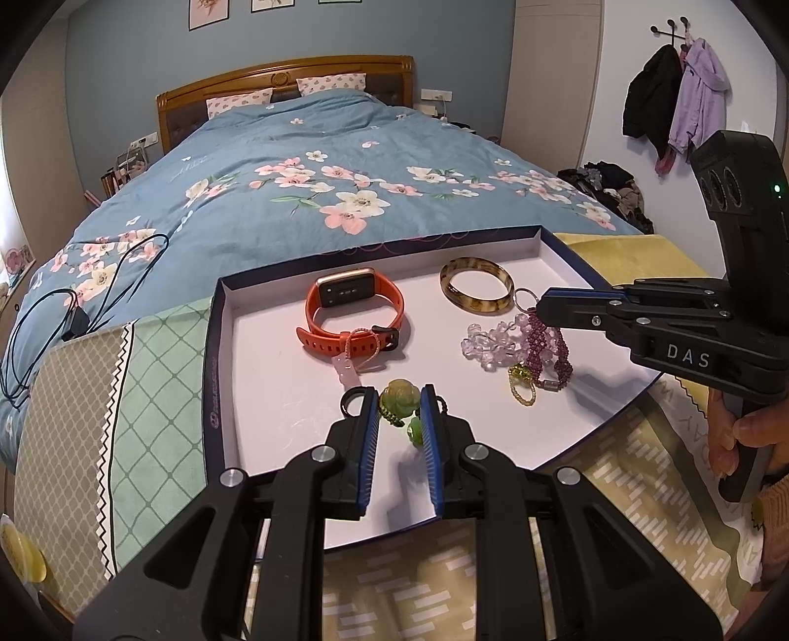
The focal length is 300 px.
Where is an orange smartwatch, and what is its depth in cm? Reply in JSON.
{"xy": [351, 286], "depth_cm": 21.2}
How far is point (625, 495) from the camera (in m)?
0.120
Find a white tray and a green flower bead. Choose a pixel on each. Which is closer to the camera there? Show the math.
White tray: pixel (269, 397), depth ≈ 16.5 cm
Green flower bead: pixel (401, 397), depth ≈ 12.2 cm
Comparison: 12.2 < 16.5
Closer to the camera: green flower bead
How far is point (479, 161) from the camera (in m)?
0.866
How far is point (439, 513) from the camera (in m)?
0.067
